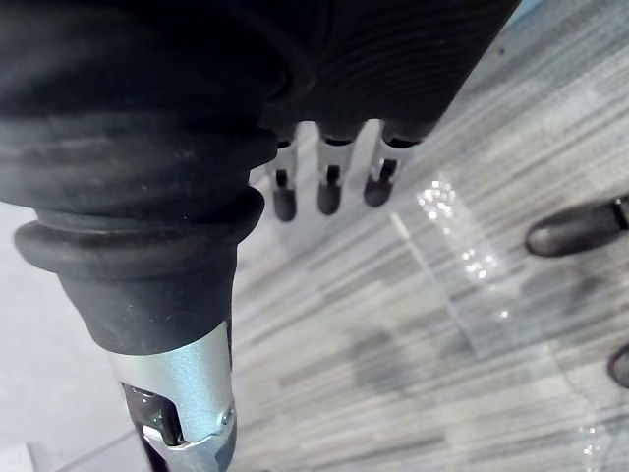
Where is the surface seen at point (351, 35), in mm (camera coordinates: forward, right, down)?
(62, 9, -44)

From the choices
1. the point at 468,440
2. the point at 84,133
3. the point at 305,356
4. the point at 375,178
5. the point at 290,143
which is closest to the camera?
the point at 84,133

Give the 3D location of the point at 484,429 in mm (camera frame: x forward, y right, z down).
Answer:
(521, 309, 320)

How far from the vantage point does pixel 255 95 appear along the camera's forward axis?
5.5 centimetres

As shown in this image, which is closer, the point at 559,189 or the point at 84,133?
the point at 84,133

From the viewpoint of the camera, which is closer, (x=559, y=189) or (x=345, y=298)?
(x=559, y=189)

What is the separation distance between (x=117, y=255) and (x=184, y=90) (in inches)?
1.14

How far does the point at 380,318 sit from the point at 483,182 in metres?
0.312

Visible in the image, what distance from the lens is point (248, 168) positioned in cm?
6.1

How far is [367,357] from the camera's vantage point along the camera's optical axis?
2.044 feet

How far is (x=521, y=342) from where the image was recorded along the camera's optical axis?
1.617 ft

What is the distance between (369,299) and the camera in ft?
2.019

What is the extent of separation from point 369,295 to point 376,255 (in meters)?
0.086

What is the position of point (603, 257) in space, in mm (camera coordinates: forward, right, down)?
(445, 448, 14)

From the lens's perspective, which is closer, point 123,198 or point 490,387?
point 123,198

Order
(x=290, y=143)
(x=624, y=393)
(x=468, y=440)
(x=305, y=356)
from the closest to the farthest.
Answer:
(x=290, y=143)
(x=624, y=393)
(x=468, y=440)
(x=305, y=356)

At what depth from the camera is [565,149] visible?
458 mm

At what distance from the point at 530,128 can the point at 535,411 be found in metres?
0.462

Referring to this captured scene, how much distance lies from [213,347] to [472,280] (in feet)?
1.825

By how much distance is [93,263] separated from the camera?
0.050 meters

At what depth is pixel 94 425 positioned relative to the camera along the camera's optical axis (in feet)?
2.819

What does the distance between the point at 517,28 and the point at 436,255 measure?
395mm

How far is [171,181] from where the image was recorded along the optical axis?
0.049m
